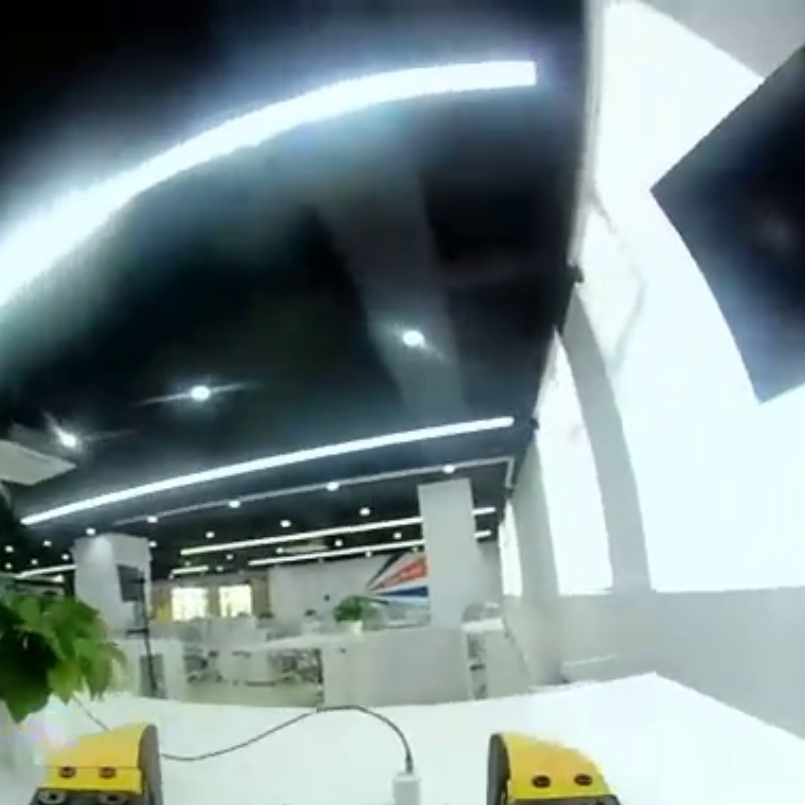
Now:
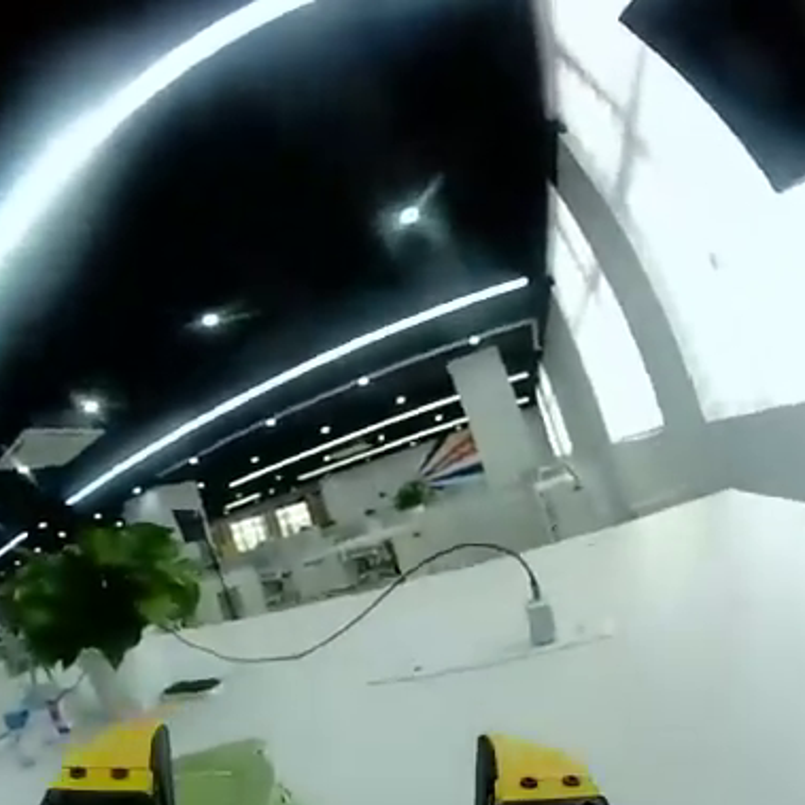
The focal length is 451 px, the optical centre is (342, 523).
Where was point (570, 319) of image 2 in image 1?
[545, 465]
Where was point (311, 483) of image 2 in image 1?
[260, 569]
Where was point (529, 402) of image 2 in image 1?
[490, 536]
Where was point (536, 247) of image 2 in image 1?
[529, 390]
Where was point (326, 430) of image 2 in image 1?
[286, 523]
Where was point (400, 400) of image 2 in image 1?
[364, 511]
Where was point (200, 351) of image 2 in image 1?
[183, 420]
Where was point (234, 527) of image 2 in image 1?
[176, 592]
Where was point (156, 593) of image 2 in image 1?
[68, 669]
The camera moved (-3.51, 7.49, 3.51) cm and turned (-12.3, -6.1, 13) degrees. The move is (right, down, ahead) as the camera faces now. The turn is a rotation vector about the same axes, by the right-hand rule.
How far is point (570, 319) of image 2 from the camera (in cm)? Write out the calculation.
Match in image 1: (545, 465)
Lens distortion: too large to triangulate
Depth by eye ≈ 342.4 cm
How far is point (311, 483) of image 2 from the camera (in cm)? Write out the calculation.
Match in image 1: (260, 569)
Lens distortion: small
Corrected for the turn = (260, 569) rotated by (12.3, 6.1, -13) degrees = (310, 484)
Parallax in x = 310 − 311 = -1 px, too small to triangulate
Depth by eye ≈ 540.3 cm
